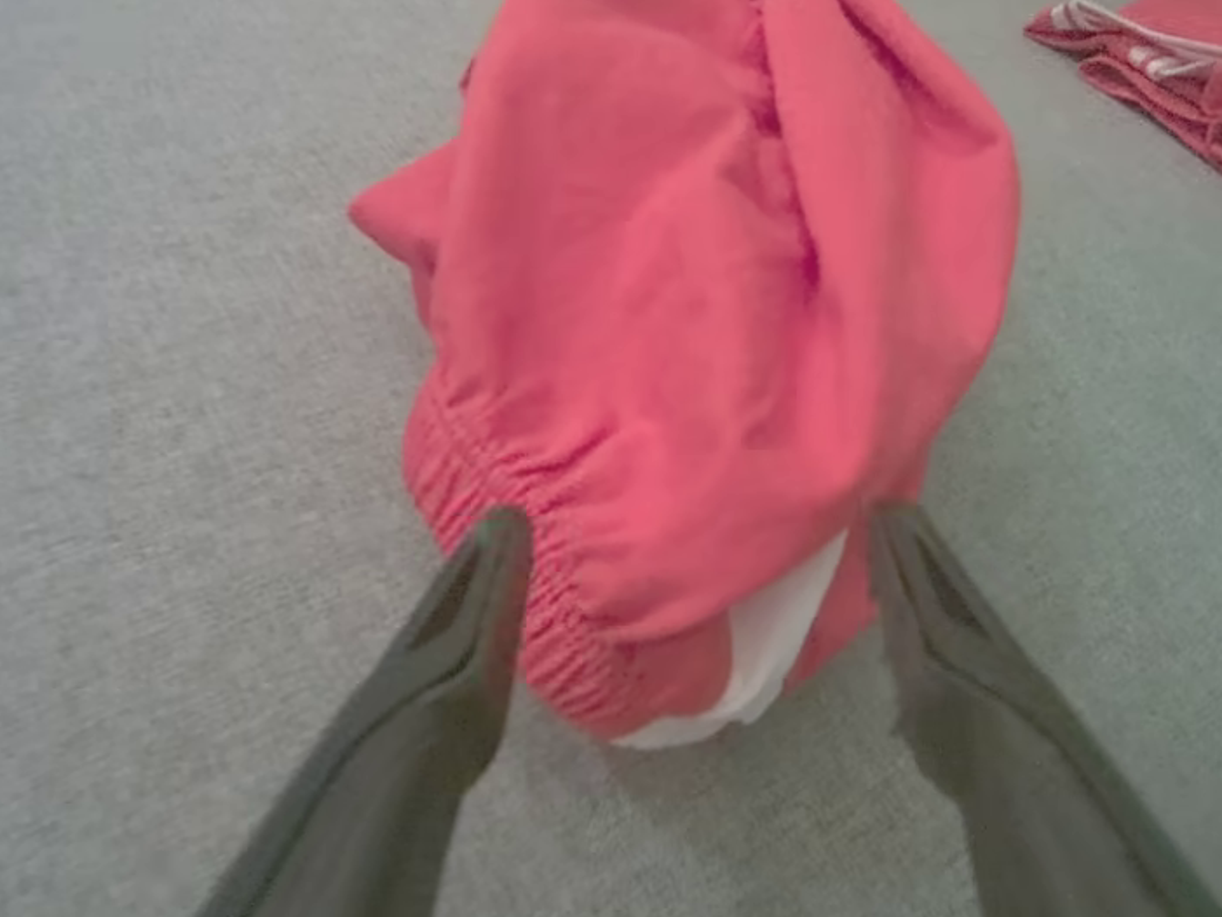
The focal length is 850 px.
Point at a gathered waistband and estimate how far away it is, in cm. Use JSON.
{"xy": [555, 644], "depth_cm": 12.0}
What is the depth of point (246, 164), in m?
0.21
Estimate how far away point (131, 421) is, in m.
0.16
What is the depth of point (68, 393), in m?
0.16
